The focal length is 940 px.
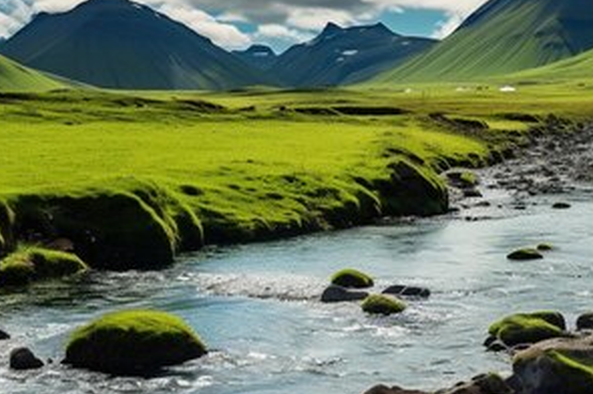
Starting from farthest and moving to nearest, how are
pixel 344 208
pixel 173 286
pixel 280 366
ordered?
pixel 344 208 > pixel 173 286 > pixel 280 366

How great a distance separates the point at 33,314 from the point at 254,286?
36.5ft

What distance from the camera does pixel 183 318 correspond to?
3977cm

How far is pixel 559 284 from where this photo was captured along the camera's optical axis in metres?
46.0

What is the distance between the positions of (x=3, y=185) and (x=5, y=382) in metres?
29.7

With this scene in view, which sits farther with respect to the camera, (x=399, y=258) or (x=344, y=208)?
(x=344, y=208)

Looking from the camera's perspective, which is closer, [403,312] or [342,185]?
[403,312]

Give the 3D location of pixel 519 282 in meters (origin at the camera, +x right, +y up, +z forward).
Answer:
(10.99, -4.19, 46.60)

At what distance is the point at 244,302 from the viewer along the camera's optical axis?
42.9m

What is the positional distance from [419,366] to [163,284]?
19.3m

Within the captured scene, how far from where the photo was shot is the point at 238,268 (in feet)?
171

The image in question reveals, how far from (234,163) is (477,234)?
2404 centimetres

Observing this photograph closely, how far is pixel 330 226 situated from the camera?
6807 centimetres

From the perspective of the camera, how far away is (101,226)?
179 feet

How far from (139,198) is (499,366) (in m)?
32.2

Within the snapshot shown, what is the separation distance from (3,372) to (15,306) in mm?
10936

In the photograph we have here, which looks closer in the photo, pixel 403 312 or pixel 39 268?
pixel 403 312

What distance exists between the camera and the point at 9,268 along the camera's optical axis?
46.8 m

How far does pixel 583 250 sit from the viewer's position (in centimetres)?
5638

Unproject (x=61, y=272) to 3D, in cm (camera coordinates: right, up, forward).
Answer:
(-1220, -389, 4960)

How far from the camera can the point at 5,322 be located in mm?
38646

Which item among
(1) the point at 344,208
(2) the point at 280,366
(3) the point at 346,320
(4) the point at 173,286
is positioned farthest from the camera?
(1) the point at 344,208

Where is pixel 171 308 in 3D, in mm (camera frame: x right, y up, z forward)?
(-5451, -4864, 41872)
